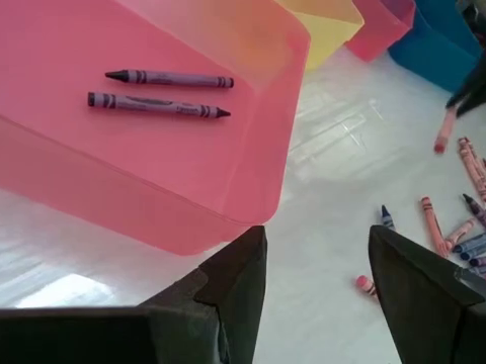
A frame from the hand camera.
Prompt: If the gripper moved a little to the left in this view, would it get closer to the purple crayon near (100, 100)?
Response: yes

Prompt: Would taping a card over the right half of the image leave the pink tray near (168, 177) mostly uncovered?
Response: yes

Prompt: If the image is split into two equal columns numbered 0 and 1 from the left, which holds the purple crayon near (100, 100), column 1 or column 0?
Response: column 0

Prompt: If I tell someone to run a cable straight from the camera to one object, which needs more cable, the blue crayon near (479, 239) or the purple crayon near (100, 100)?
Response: the blue crayon

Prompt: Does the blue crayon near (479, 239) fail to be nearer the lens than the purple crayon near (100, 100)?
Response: yes

